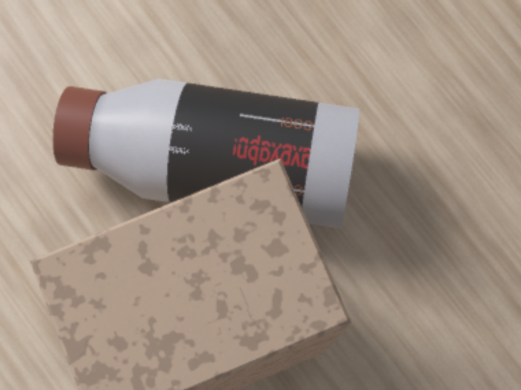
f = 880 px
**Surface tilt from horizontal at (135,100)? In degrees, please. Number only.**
34

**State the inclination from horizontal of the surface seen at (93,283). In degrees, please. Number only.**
0

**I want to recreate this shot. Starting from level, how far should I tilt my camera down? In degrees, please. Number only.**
77

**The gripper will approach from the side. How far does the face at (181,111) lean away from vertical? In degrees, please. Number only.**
75

